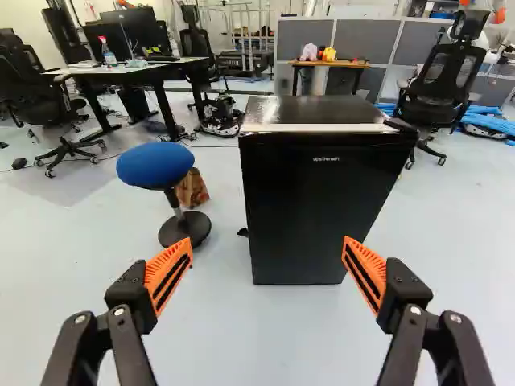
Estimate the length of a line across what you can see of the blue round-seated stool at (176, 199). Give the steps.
True size ~ 57.5 cm
Edge pixels: (142, 144), (202, 240)
Apparent size = sqrt((202 - 142)**2 + (240 - 144)**2) = 113 px
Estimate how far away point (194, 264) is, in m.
1.066
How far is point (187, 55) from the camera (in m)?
2.181
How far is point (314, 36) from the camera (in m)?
2.535
